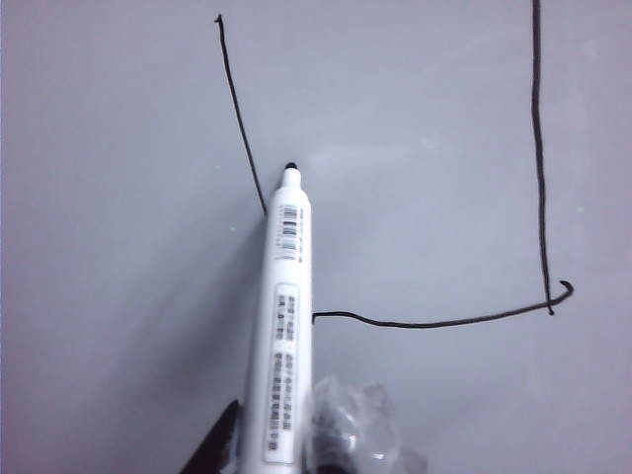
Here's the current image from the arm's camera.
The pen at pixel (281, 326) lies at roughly 4.1 in from the camera.
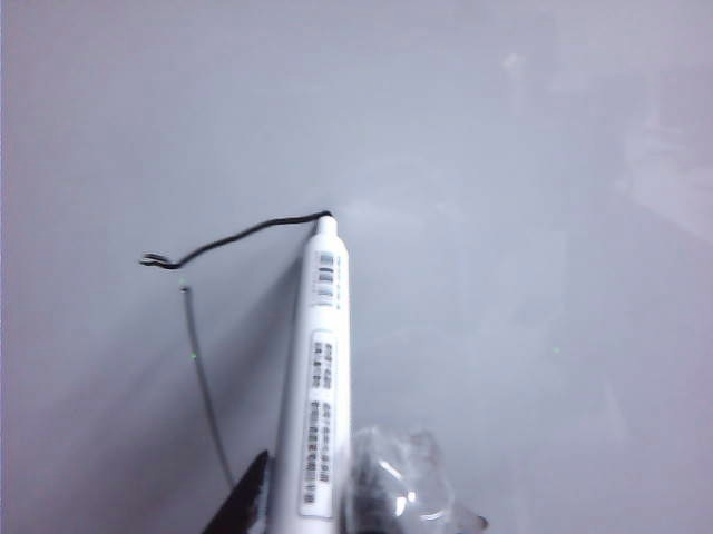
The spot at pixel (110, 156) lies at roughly 6.7 in from the camera.
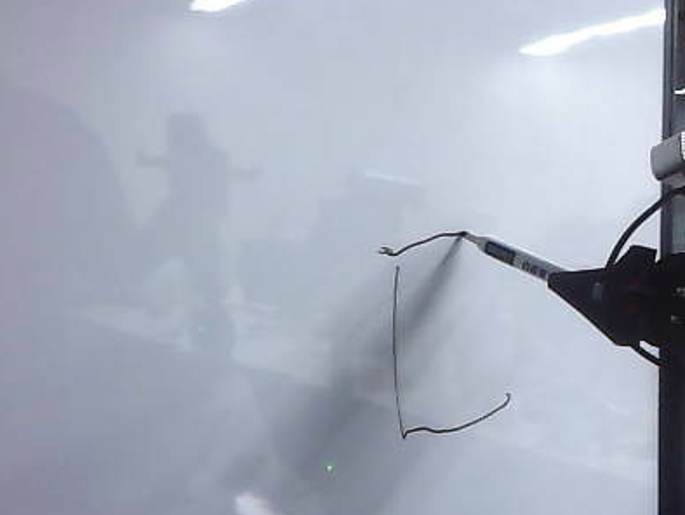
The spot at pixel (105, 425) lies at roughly 18.0 in from the camera.
